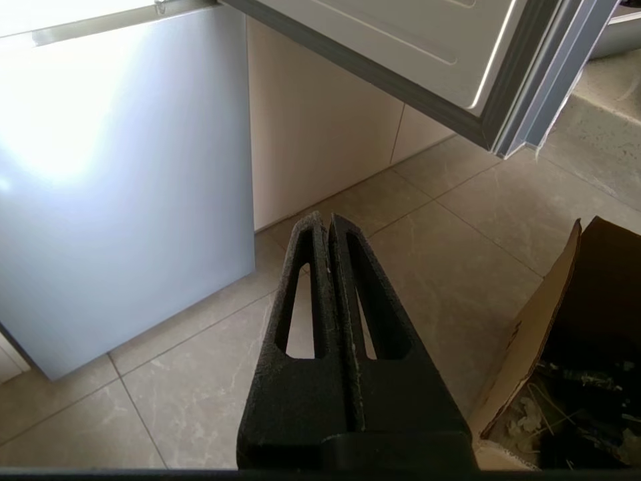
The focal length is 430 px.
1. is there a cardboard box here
yes
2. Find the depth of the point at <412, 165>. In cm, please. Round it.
The point at <412, 165> sits about 173 cm away.
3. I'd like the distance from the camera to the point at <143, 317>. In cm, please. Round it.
Estimated at 108 cm.
